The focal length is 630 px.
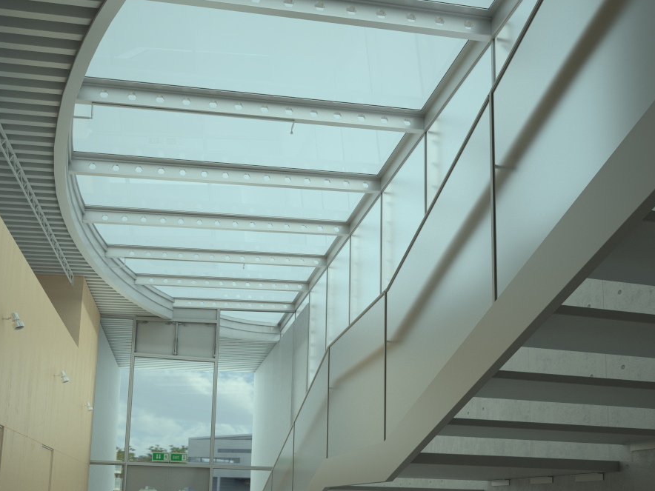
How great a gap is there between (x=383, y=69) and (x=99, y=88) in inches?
125

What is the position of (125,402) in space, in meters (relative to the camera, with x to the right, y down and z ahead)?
(-4.78, 3.61, 14.41)

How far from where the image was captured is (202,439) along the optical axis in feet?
47.5

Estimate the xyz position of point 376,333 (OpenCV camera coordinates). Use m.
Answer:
(0.33, 0.59, 4.27)

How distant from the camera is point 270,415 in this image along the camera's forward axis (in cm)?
1510

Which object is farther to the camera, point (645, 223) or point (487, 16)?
point (487, 16)

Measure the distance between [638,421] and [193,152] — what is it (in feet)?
22.8

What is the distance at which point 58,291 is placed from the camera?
39.9 ft

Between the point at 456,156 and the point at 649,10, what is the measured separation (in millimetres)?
1303

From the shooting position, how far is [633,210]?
77.8 inches

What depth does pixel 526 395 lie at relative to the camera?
127 inches

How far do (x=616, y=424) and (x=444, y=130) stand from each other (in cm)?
465

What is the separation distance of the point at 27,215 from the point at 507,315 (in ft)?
28.9

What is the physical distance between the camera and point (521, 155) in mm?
2741

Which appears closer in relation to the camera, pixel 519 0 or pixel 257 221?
pixel 519 0

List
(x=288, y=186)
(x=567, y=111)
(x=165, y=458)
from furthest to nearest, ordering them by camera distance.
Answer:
(x=165, y=458), (x=288, y=186), (x=567, y=111)

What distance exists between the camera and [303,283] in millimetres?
14808

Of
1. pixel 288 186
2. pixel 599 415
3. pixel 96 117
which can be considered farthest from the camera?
pixel 288 186

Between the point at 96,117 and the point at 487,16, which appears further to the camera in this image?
the point at 96,117

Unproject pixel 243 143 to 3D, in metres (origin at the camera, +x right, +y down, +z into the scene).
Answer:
(-1.13, -1.30, 9.08)

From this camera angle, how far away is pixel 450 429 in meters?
3.40

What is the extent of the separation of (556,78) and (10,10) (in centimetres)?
500

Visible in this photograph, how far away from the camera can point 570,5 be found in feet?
8.50
